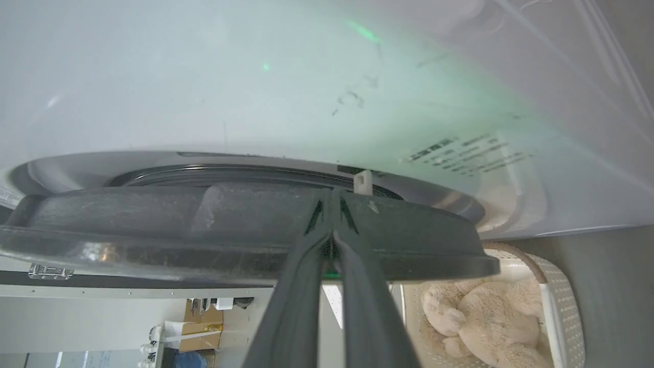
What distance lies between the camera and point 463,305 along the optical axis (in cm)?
44.2

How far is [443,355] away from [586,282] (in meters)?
0.273

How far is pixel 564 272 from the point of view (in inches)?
15.92

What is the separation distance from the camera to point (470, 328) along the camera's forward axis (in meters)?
0.416

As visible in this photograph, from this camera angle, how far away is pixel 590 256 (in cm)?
38.1

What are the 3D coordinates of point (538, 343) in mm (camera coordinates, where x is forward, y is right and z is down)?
(381, 343, 262)

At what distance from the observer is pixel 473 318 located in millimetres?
421

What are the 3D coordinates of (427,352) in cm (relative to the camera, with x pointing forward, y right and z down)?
(49.8, 20.9, 35.0)

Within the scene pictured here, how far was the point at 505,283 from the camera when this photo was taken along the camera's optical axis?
447 mm

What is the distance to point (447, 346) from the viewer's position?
1.508 ft

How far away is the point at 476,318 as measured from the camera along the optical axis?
1.374 feet
